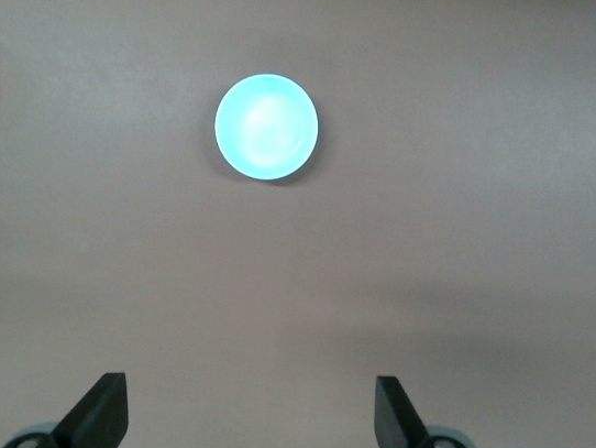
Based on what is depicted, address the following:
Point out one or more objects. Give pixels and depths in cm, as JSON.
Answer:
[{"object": "blue bowl", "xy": [265, 126], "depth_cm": 53.1}]

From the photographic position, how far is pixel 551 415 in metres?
0.594

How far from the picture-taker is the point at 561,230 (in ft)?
1.846

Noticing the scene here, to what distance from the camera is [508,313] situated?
22.62 inches

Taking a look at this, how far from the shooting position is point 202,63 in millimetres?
527

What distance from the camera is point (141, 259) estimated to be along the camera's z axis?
0.553 meters

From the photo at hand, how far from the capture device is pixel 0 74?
52.1 centimetres

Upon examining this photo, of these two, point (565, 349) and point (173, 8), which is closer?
point (173, 8)

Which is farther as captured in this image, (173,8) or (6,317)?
(6,317)

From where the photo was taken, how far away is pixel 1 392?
0.570 meters

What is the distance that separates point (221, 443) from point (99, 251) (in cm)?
31.5

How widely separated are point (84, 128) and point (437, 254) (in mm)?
483

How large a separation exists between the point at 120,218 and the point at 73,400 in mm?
267

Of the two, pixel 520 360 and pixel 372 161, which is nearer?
pixel 372 161

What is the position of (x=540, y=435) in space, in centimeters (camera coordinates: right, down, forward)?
(33.9, 29.6, 59.7)

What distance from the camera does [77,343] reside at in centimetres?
56.5

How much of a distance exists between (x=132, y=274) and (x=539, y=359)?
22.10 inches

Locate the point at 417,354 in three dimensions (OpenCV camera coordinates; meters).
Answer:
(0.161, 0.178, 0.578)
